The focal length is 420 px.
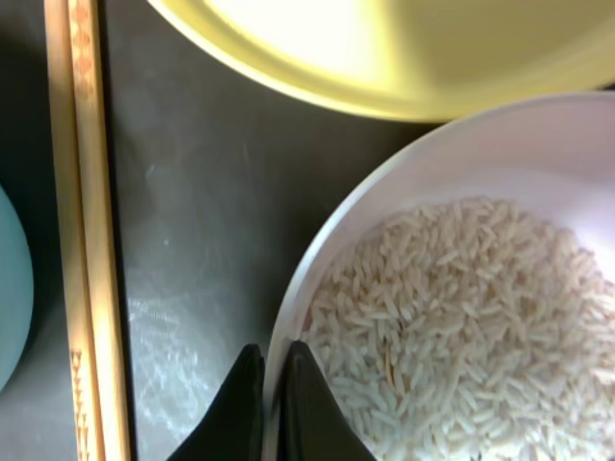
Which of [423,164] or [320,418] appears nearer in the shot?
[320,418]

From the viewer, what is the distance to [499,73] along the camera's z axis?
0.117m

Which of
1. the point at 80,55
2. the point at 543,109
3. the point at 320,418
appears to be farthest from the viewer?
the point at 80,55

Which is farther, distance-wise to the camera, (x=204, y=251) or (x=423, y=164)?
(x=204, y=251)

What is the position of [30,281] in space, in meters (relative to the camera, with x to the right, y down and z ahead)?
(-0.081, 0.015, 0.114)

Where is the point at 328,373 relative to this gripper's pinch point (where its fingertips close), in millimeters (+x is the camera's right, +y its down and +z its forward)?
(14, 1, 11)

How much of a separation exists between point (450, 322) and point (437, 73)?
6.7cm

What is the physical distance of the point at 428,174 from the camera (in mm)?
101

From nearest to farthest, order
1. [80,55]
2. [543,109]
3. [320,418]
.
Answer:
1. [320,418]
2. [543,109]
3. [80,55]

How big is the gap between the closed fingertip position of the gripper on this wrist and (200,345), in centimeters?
3.4

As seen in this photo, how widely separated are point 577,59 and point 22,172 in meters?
0.157

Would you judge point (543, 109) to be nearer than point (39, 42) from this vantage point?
Yes

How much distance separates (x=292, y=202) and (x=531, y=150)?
0.060m

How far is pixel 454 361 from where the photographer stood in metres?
0.110

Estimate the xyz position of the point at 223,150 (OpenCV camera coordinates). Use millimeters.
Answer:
(-24, -23, 119)

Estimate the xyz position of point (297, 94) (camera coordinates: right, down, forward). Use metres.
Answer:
(-0.003, -0.034, 0.102)

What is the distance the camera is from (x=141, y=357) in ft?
0.394

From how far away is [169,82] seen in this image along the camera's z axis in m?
0.117

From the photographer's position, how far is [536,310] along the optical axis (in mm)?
112

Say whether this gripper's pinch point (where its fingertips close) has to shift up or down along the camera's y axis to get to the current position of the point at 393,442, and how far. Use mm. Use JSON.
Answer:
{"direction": "down", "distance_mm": 19}

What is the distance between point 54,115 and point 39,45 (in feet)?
0.073

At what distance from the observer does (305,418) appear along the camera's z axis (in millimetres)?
62

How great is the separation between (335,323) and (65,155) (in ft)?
0.295

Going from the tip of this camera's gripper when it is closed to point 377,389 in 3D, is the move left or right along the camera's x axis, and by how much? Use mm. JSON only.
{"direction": "right", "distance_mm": 27}

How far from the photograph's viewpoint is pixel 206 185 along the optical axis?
0.390ft

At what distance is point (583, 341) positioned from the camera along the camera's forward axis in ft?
0.369

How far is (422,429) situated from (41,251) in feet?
0.385
